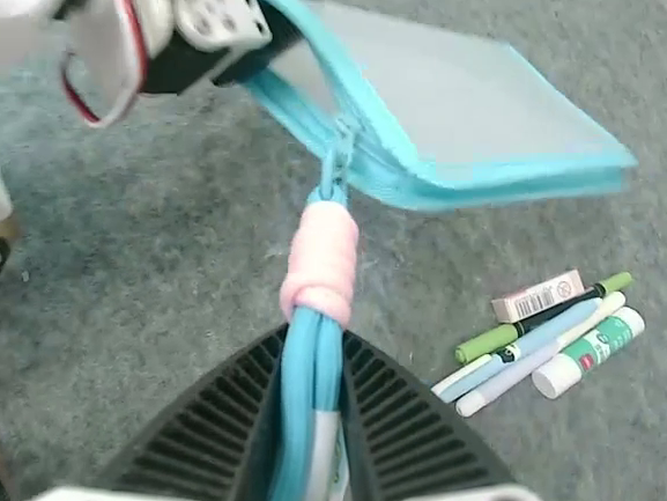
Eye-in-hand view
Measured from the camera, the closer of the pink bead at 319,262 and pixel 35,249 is the pink bead at 319,262.
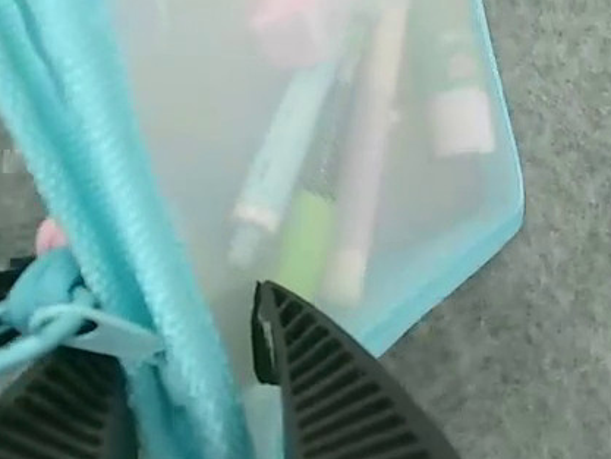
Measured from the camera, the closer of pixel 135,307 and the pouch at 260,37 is pixel 135,307.
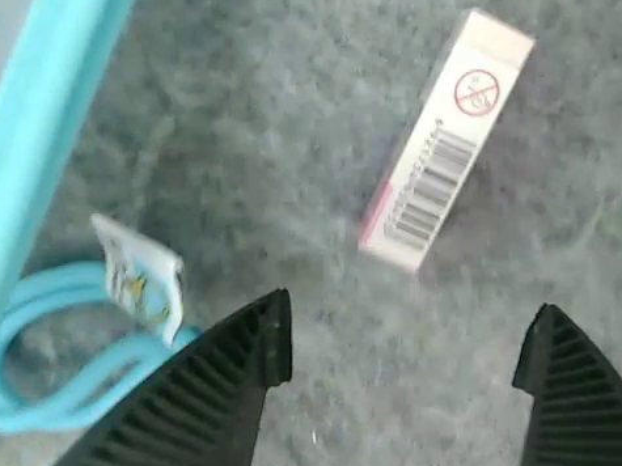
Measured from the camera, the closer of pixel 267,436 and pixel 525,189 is pixel 525,189.
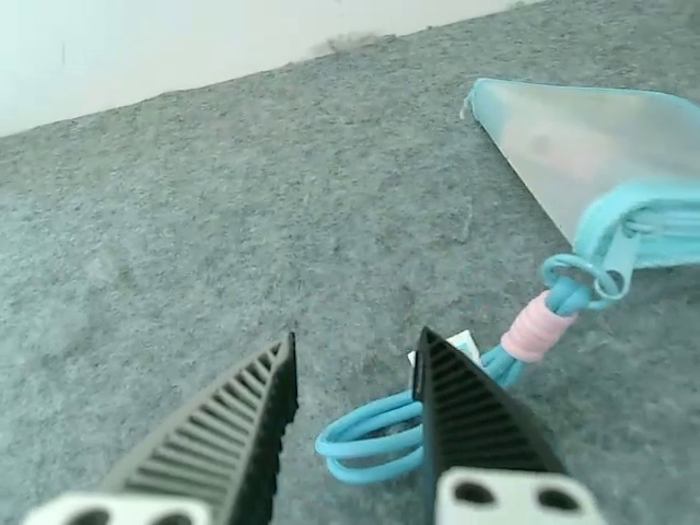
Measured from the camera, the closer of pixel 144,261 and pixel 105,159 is pixel 144,261.
